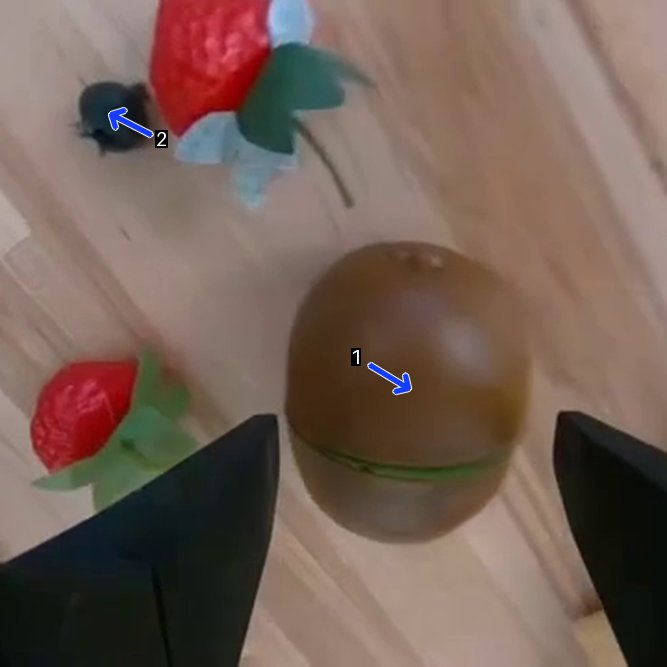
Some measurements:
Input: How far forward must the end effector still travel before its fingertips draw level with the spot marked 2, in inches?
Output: 1.6 inches
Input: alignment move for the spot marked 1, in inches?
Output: Left by 0.1 inches and up by 0.4 inches
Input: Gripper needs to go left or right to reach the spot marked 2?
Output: Left
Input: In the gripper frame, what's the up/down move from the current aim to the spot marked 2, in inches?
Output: Up by 2.2 inches
